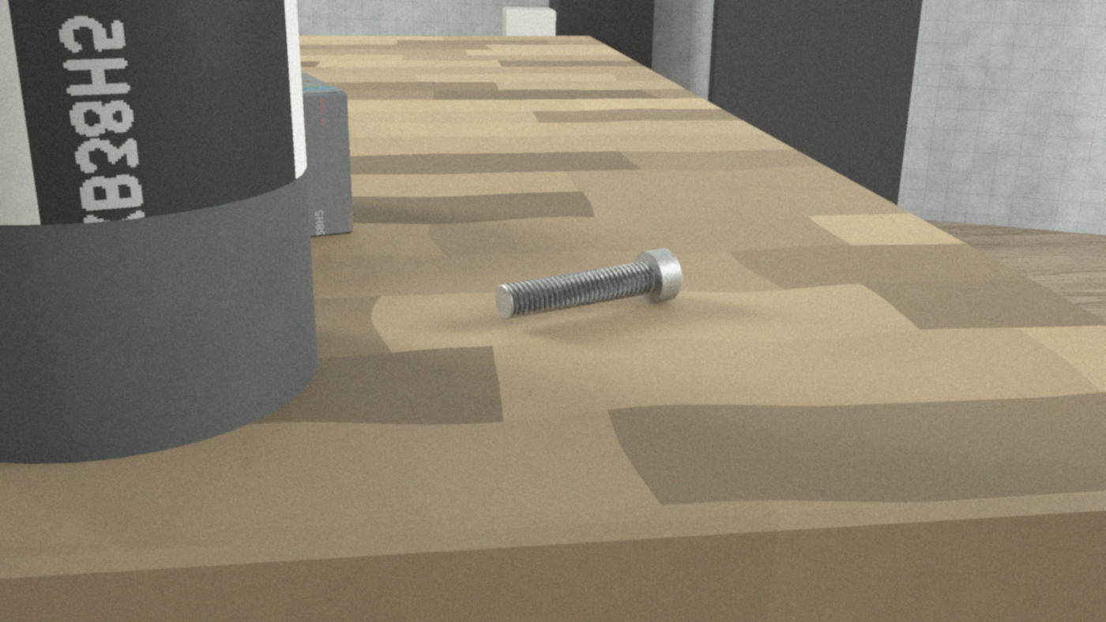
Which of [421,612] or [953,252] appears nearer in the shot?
[421,612]

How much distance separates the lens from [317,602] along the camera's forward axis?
0.517 feet

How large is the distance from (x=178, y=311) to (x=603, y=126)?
1.094 feet

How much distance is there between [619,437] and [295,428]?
0.057 metres

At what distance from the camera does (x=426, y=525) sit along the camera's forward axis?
16.1 cm

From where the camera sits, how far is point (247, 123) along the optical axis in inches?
7.04

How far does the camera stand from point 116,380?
17.5 centimetres

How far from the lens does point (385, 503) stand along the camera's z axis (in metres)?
0.166

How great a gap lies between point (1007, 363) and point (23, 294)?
185mm

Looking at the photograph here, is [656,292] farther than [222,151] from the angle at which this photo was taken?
Yes

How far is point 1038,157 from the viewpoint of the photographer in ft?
10.043

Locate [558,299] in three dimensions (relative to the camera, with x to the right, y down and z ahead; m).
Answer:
(0.001, -0.003, 0.240)

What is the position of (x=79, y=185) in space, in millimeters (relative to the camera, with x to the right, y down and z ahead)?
(-71, -19, 164)

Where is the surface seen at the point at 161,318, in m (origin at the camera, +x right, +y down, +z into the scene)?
(-0.063, 0.001, 0.175)

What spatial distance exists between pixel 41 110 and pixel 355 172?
23.2 centimetres

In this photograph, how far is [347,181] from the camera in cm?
30.6

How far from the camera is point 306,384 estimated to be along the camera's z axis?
20.8 cm

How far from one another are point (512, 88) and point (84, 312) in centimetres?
45.3

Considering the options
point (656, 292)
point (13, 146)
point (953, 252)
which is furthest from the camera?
point (953, 252)

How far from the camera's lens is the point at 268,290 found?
7.50 inches

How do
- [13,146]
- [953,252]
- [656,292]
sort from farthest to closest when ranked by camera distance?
[953,252], [656,292], [13,146]

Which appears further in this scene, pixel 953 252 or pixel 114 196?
pixel 953 252

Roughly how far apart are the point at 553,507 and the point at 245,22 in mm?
91
